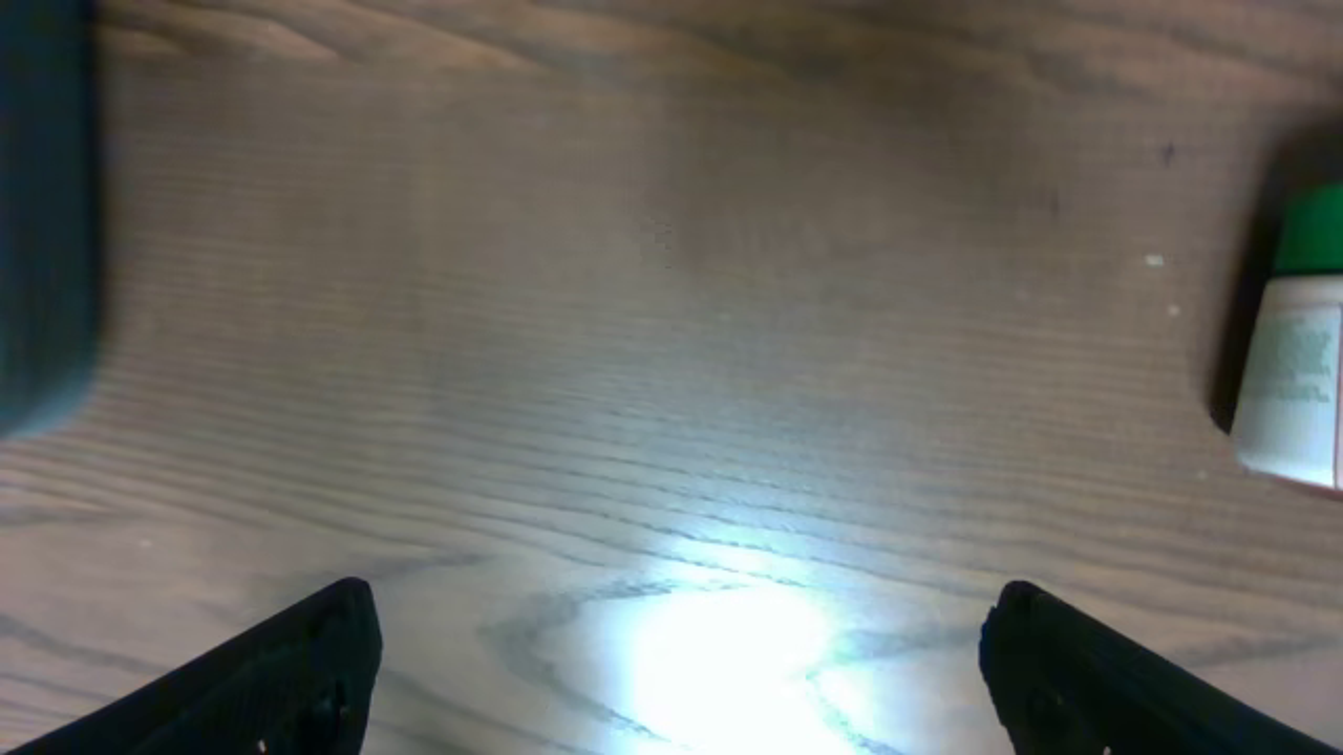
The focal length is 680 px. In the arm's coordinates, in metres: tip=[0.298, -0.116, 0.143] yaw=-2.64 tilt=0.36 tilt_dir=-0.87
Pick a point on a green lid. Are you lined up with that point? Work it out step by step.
Green lid: pixel (1312, 229)
Where the gripper would land: (705, 425)
Offset right in the image: about 0.175 m
Offset up in the image: about 0.067 m
Image right, in the arm's axes = (cos(yaw), sin(yaw)) = (cos(-2.64), sin(-2.64)) = (-0.877, -0.481)
Image up, in the arm's axes = (-sin(yaw), cos(yaw)) = (0.481, -0.877)
Move = offset right * image right + offset up * image up = 0.175 * (-0.877, -0.481) + 0.067 * (0.481, -0.877) = (-0.121, -0.143) m
New position = tip + move = (0.298, -0.116) + (-0.121, -0.143) = (0.177, -0.259) m
Length of the move = sqrt((-0.121)^2 + (-0.143)^2) = 0.187 m
Lined up (within 0.02 m)? 0.187 >= 0.02, so no
